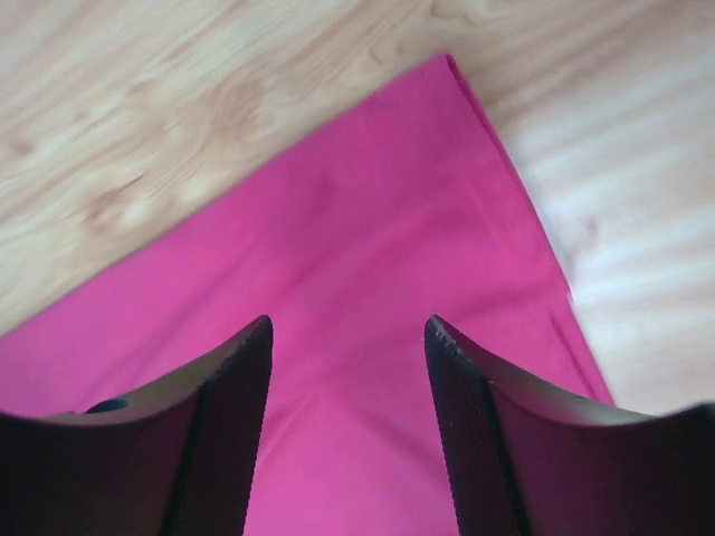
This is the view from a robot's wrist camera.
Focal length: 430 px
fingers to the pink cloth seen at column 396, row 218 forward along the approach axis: 8.6 centimeters.
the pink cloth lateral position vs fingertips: 2.4 centimeters to the right.
